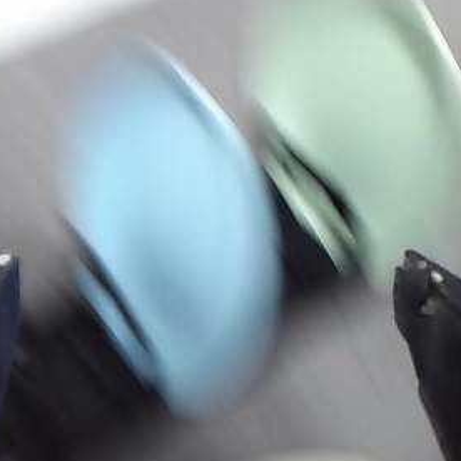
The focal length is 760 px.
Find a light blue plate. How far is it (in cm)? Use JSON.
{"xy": [172, 212], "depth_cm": 48.0}
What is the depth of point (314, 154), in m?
0.560
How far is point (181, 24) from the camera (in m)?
0.771
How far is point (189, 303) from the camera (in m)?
0.466
